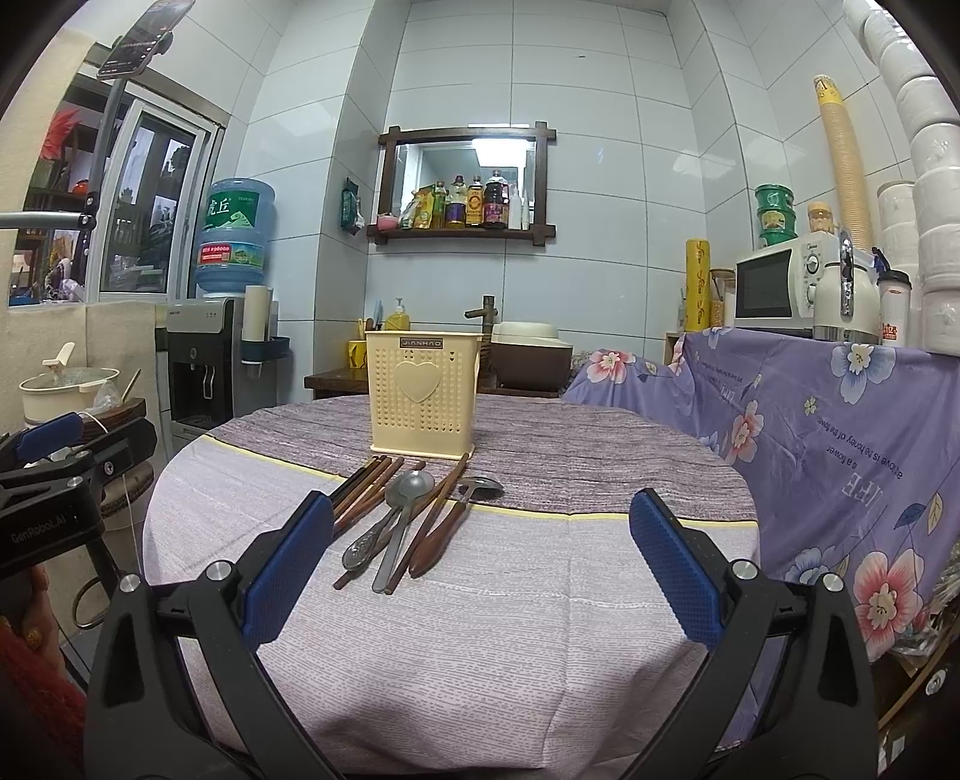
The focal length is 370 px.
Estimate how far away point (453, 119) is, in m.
1.352
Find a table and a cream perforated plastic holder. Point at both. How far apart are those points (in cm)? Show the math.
Table: pixel (480, 630), depth ≈ 17.1 cm
Cream perforated plastic holder: pixel (422, 393), depth ≈ 44.2 cm
Gap in the image plane ≈ 14.5 cm
Depth gap = 44.2 - 17.1 = 27.1 cm
Total distance = √(gap in the image plane² + depth gap²) = √(14.5² + 27.1²) = 30.7 cm
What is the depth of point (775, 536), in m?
0.491
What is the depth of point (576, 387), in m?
1.007
